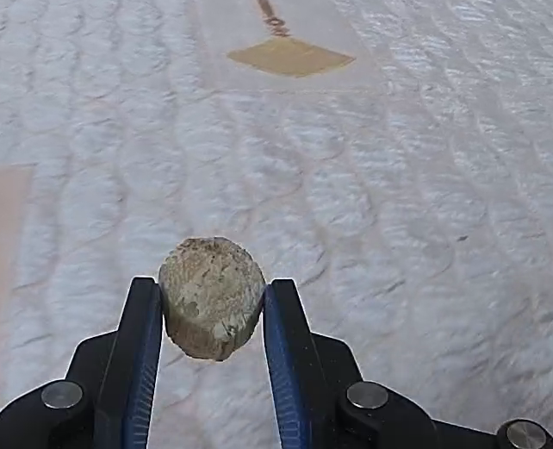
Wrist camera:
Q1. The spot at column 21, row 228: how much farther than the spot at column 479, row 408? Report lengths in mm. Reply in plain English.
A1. Roughly 29 mm farther from the camera.

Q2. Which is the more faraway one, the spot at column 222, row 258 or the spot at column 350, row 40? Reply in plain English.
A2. It's the spot at column 350, row 40.

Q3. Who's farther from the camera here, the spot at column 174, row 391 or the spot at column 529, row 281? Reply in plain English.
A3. My answer is the spot at column 529, row 281.

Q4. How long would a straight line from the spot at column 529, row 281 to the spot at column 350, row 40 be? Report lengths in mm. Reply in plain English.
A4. Around 191 mm, point to point.

